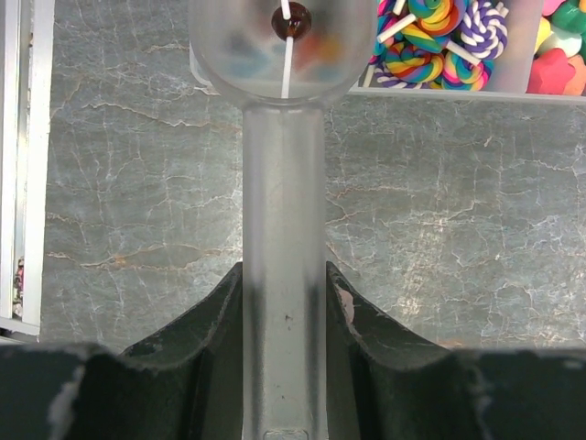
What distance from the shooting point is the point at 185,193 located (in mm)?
247

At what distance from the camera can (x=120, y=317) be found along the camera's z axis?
27.4cm

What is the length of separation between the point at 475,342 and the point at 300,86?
0.225 m

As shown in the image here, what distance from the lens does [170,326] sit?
0.089 meters

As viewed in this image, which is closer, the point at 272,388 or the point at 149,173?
the point at 272,388

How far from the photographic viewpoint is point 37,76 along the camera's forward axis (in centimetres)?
23.8

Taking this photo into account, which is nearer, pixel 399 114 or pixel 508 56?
pixel 508 56

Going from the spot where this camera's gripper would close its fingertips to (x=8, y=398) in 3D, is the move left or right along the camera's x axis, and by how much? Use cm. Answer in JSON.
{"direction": "left", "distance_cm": 2.0}

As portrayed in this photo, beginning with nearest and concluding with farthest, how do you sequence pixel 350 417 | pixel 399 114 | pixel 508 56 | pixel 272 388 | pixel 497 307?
1. pixel 350 417
2. pixel 272 388
3. pixel 508 56
4. pixel 399 114
5. pixel 497 307

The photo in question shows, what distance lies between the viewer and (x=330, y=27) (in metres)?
0.110

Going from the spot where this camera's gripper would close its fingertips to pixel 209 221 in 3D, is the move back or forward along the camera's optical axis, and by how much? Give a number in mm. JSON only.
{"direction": "forward", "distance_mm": 102}

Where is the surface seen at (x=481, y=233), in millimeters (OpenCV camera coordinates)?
(115, 8, 242)

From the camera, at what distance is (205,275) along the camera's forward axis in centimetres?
26.1

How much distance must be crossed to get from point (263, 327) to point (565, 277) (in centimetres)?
22.2

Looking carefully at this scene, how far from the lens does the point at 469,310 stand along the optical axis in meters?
0.257

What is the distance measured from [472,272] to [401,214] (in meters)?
0.060

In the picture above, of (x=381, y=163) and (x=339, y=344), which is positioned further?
(x=381, y=163)

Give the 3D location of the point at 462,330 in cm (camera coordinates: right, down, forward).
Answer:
(11.2, 7.3, 26.1)

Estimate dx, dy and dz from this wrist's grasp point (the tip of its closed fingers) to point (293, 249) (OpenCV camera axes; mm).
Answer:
(3, -10, -32)

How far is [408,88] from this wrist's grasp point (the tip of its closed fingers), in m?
0.105

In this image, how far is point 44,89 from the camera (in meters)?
0.237

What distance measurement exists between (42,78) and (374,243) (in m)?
0.225

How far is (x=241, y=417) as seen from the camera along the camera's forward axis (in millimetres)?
103

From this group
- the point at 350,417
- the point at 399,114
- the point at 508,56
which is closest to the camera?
the point at 350,417

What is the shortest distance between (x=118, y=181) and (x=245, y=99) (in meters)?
0.162

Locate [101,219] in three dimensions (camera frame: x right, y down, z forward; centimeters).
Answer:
(-12.5, 0.0, 25.5)
